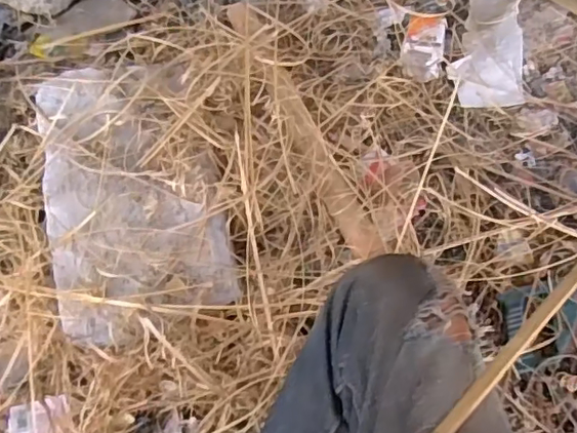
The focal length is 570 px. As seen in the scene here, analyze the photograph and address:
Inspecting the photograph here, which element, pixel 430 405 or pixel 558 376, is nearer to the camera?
pixel 430 405

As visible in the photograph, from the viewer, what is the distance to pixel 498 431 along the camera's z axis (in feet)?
1.57

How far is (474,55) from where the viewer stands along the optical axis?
2.836 feet

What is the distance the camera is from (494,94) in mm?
835

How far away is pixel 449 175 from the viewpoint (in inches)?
31.13

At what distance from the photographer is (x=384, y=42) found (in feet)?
2.92

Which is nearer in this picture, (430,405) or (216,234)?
(430,405)

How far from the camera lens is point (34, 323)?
67.7cm

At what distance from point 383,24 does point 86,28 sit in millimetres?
460

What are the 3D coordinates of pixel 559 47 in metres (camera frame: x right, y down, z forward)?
(0.441, -0.275, 0.876)

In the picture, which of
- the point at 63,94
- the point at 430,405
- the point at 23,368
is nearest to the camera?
the point at 430,405

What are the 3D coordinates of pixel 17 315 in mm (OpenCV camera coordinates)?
(-301, 108, 694)

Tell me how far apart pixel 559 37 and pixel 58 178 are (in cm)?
77.7

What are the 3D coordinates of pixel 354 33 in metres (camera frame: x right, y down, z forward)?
(0.105, -0.291, 0.885)

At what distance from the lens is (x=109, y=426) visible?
0.66 metres

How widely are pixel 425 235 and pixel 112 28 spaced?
570mm

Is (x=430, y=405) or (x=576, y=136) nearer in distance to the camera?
(x=430, y=405)

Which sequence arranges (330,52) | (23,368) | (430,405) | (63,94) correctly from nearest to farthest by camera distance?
(430,405), (23,368), (63,94), (330,52)

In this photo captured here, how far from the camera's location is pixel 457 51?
34.42 inches

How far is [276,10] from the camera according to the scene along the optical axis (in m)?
0.92

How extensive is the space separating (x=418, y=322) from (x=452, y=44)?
0.57 m

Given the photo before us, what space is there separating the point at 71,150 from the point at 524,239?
23.61 inches

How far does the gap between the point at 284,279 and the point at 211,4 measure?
0.46m
